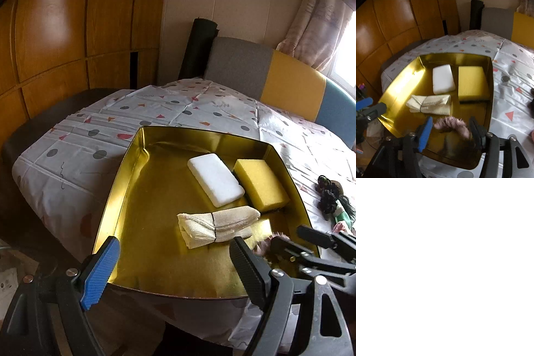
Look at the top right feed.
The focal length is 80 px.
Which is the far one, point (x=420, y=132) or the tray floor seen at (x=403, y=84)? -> That would be the tray floor seen at (x=403, y=84).
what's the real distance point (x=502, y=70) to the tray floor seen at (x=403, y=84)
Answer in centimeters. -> That's roughly 36.2 cm.
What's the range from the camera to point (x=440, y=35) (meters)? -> 1.015 m.
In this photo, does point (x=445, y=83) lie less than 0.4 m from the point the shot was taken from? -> yes
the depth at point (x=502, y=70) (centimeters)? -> 24.4 cm from the camera.
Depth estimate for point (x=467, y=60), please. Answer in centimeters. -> 26.2 cm or so.
